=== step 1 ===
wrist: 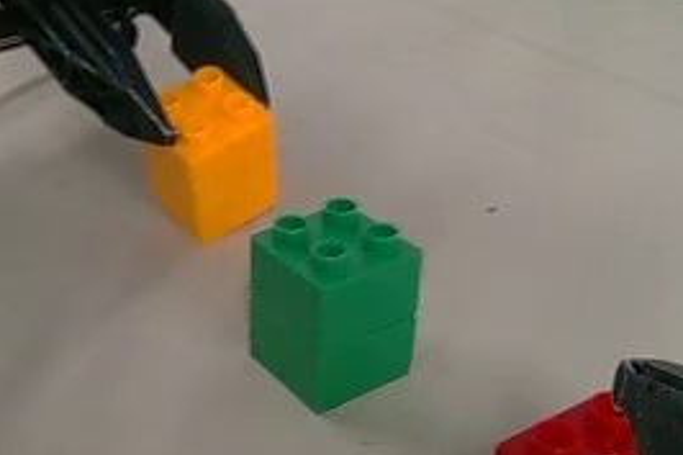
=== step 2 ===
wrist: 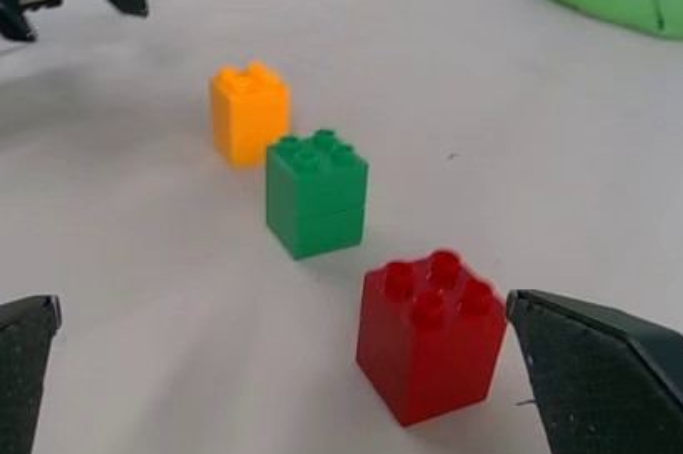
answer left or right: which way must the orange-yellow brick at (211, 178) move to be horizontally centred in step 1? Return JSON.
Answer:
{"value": "right"}
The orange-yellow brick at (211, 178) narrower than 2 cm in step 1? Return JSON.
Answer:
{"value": false}
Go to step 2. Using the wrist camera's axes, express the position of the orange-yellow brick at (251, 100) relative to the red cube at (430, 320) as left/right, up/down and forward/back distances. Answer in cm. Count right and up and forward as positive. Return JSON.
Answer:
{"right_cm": -5.0, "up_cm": 9.1, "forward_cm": 13.3}
